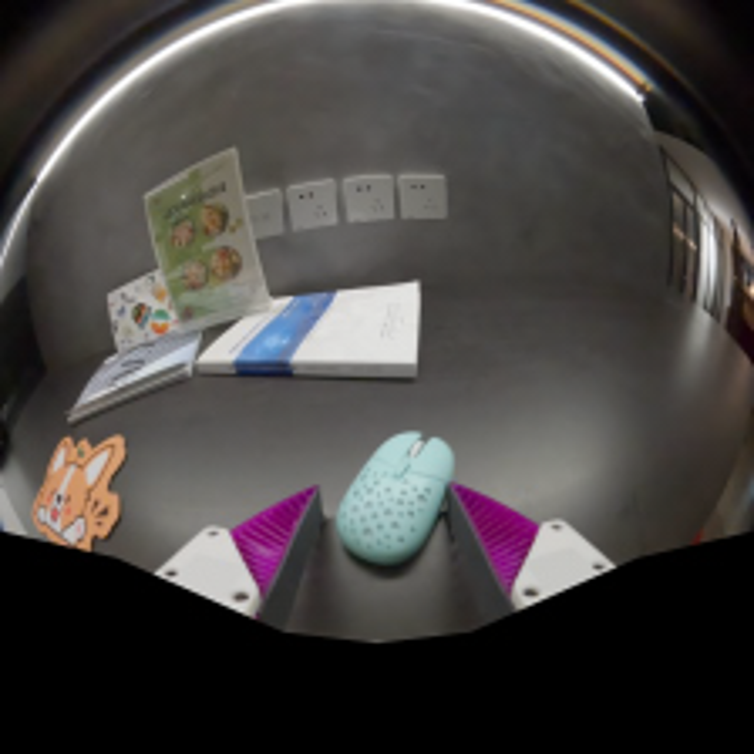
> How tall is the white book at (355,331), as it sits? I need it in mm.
About 34 millimetres.
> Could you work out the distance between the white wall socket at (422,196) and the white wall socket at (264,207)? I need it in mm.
About 292 millimetres.
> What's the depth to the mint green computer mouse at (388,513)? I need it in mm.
About 142 millimetres.
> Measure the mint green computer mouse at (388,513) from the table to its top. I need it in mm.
About 48 millimetres.
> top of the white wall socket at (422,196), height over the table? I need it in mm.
About 226 millimetres.
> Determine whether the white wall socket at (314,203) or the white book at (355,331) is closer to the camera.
The white book.
